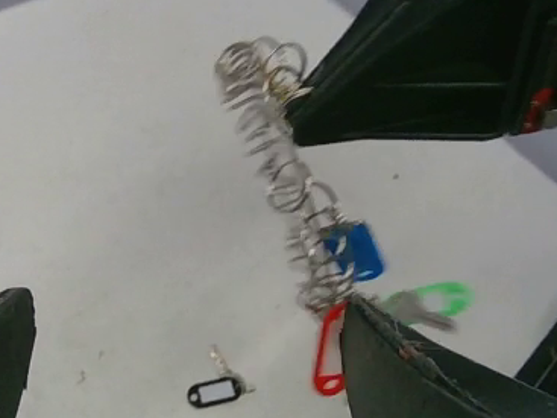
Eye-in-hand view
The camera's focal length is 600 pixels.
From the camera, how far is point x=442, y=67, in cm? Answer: Around 22.1 cm.
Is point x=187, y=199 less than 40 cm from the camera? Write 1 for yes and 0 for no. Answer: 0
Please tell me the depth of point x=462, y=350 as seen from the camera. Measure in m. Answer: Around 0.625 m.
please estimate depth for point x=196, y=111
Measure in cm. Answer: 70.2 cm.
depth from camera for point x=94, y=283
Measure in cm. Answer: Approximately 53.6 cm.
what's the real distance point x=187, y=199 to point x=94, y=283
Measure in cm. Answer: My estimate is 13.9 cm.
